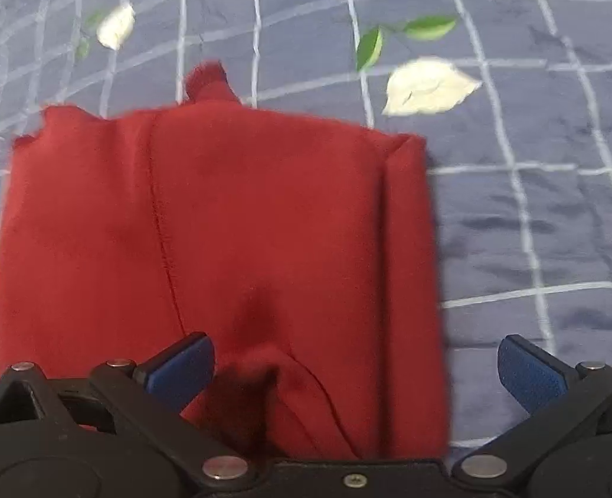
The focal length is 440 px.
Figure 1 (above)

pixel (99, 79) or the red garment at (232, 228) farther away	pixel (99, 79)
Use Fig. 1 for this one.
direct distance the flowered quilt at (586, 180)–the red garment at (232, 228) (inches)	7.1
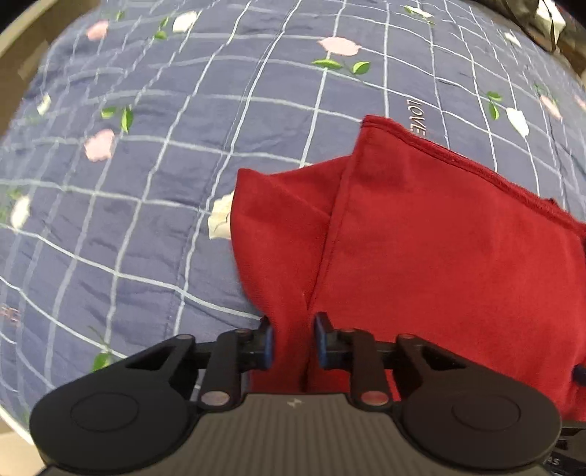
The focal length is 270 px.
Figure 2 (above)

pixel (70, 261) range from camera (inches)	8.0
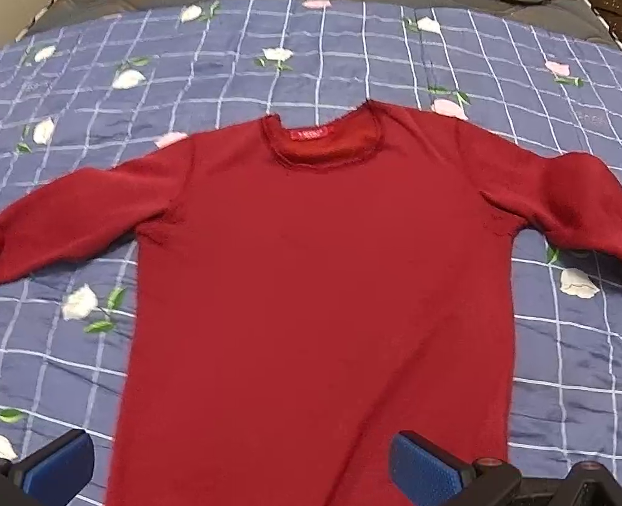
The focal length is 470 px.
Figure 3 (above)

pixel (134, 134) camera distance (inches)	25.3
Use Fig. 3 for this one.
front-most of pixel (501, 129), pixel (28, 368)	pixel (28, 368)
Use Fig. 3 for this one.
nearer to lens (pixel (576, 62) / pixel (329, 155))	pixel (329, 155)
